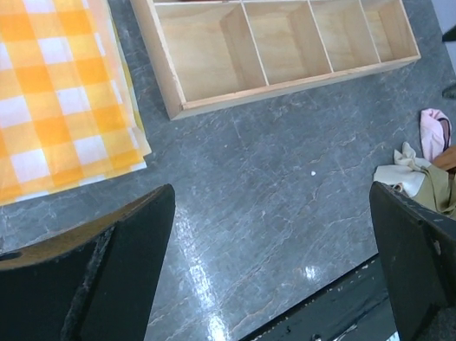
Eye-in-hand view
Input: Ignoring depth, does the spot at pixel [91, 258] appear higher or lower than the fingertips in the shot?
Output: Lower.
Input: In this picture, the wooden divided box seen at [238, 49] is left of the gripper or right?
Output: Left.
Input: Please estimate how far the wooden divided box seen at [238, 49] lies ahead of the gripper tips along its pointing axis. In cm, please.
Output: 29.2 cm.
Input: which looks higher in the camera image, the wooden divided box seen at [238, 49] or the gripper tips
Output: The wooden divided box seen at [238, 49].
